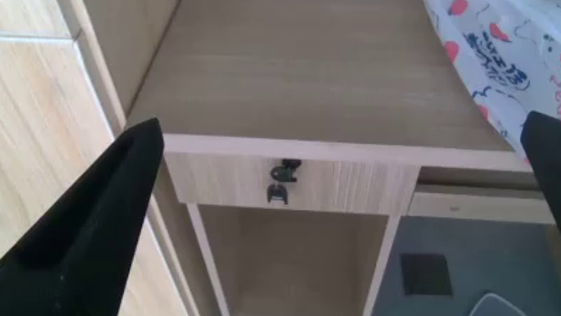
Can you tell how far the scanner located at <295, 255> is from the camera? This photo doesn't show any scanner.
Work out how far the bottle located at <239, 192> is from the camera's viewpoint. This photo doesn't show any bottle.
